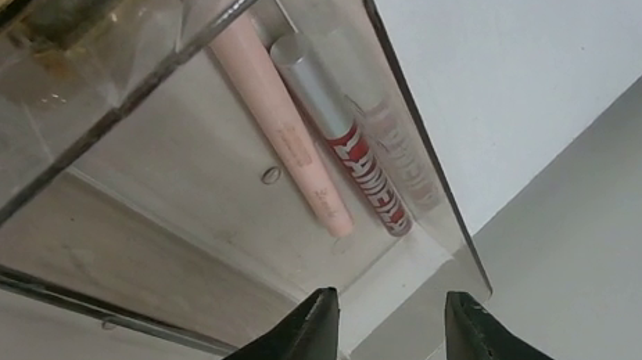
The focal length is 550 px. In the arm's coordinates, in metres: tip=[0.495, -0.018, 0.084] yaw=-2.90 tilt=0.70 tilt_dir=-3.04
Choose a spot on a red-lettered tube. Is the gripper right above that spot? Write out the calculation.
Red-lettered tube: at (321, 97)
Going straight down, the gripper lands at: (245, 147)
Error right in the image ≈ 0.024 m
Error up in the image ≈ 0.018 m
Image right, in the arm's axes = (cos(yaw), sin(yaw)) = (cos(-2.90), sin(-2.90)) = (-0.971, -0.239)
Image up, in the arm's axes = (-sin(yaw), cos(yaw)) = (0.239, -0.971)
Move = error right × image right + error up × image up = 0.024 × (-0.971, -0.239) + 0.018 × (0.239, -0.971) = (-0.019, -0.023) m
New position = tip + move = (0.495, -0.018) + (-0.019, -0.023) = (0.476, -0.041) m
Length of the move = √((-0.019)² + (-0.023)²) = 0.030 m
Lined up (within 0.02 m)? 0.030 ≥ 0.02, so no
